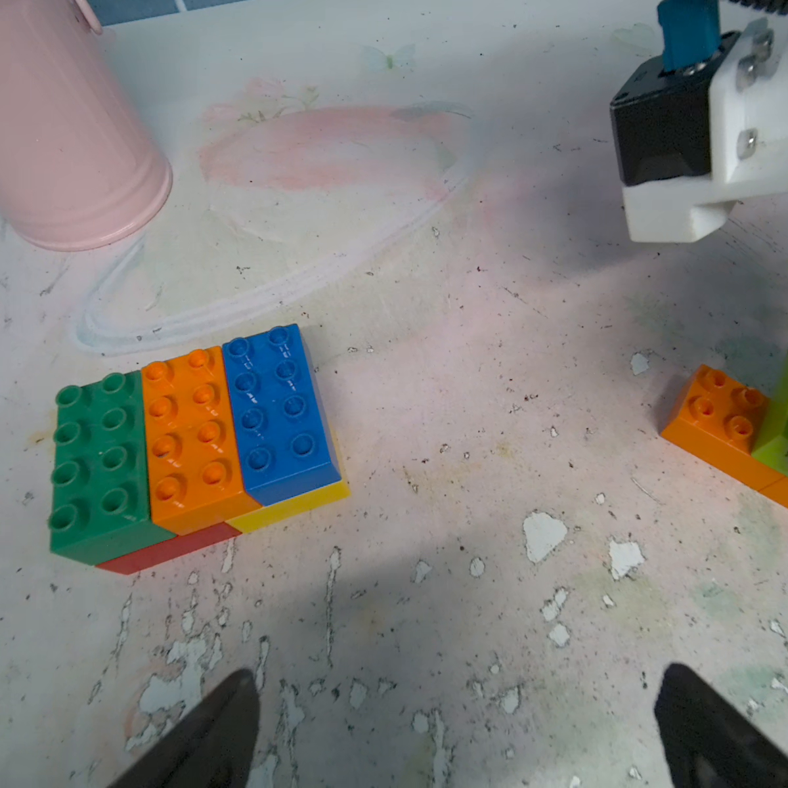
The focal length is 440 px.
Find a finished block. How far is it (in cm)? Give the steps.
Location: (102, 526)
Endpoints: (79, 386), (115, 558)
Apparent size = √((115 − 79)² + (558 − 386)²) = 176 px
Physical size ≈ 6.4 cm
Depth = focal length × physical size / apparent size = 440 × 6.4 / 176 = 16.0 cm
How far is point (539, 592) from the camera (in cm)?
18.2
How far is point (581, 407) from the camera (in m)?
0.21
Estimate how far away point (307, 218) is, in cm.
26.3
